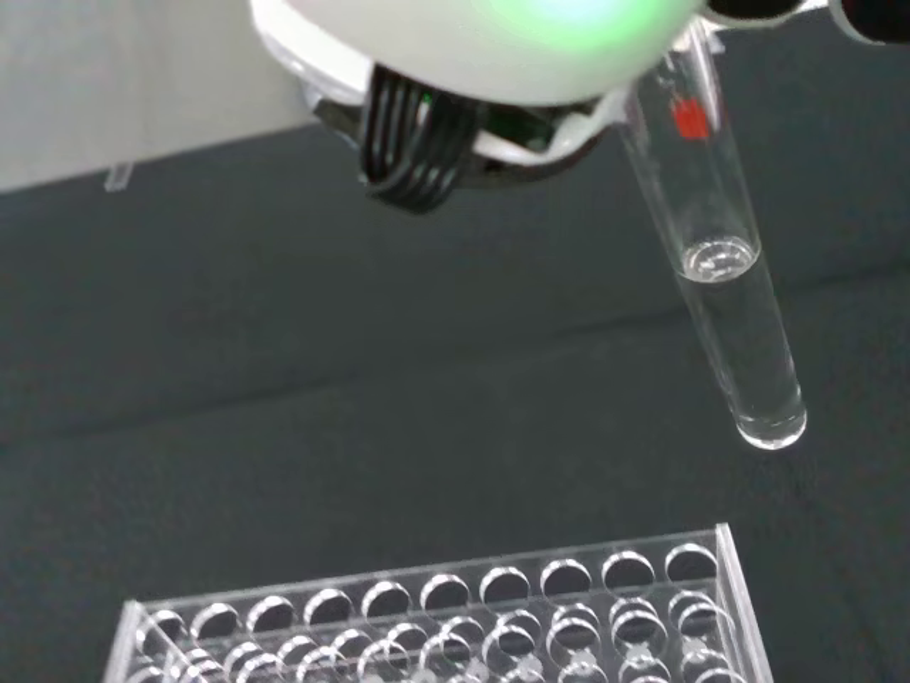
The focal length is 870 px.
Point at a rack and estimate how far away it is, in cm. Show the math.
Location: (455, 621)
Edge pixels: (124, 603), (751, 603)
Span in the image = 751 - 124 = 627 px
Physical span: about 25.1 cm
Depth = focal length * physical span / span in the image = 870 * 25.1 / 627 = 34.8 cm
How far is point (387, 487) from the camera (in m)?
0.470
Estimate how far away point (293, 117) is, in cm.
80.2
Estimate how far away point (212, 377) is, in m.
0.560
